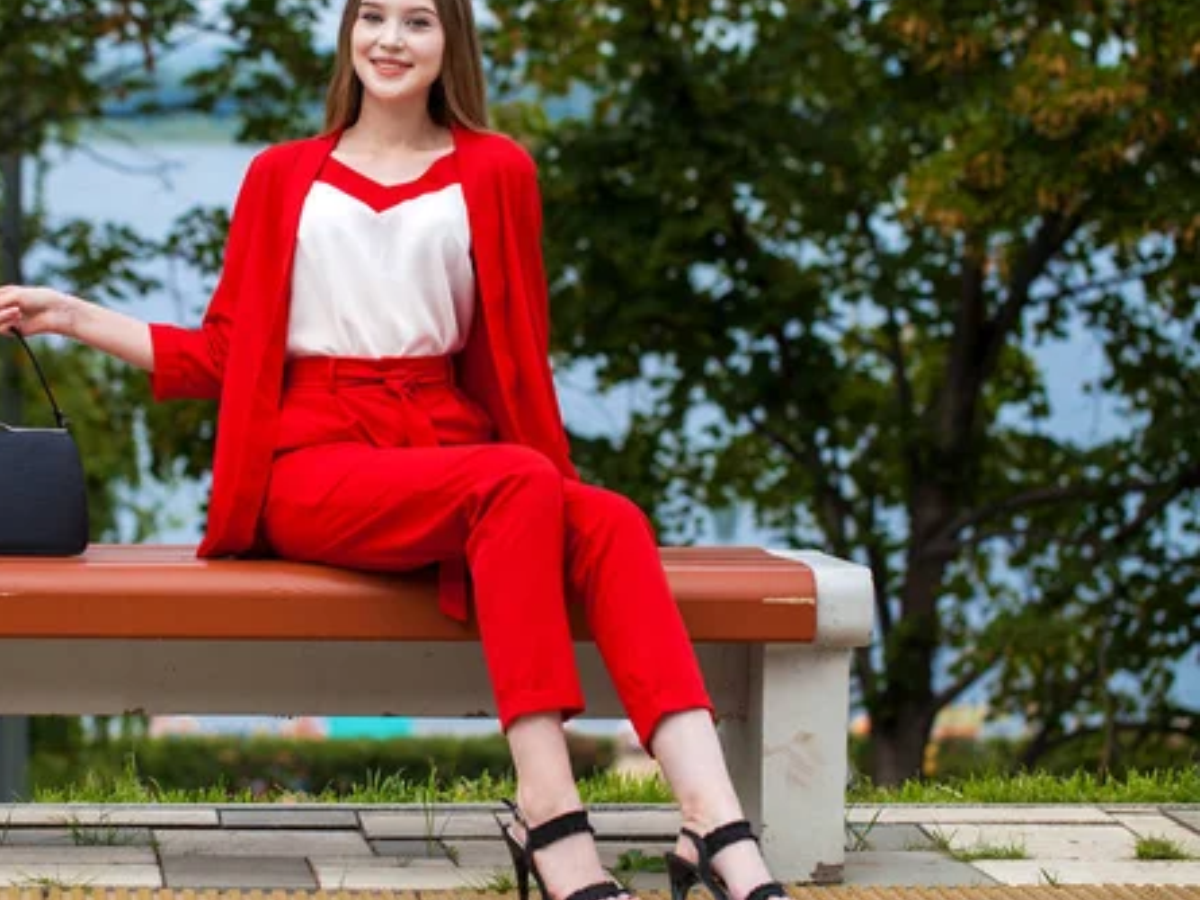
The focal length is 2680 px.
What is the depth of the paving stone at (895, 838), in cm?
500.0
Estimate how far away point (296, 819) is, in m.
5.117
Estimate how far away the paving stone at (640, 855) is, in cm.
478.9
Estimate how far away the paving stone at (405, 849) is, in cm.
481.6
